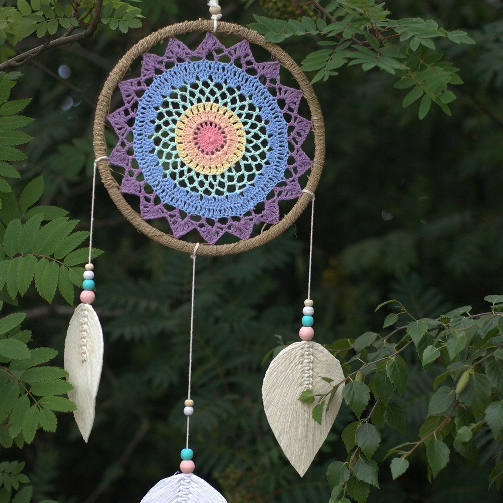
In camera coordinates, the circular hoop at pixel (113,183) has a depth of 112.1 cm.
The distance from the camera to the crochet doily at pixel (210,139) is 113.5 cm.
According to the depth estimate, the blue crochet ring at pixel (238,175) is 114.3 cm from the camera.
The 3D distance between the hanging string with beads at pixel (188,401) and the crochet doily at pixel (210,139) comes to 28.2 cm.
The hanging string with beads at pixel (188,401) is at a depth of 113.2 cm.
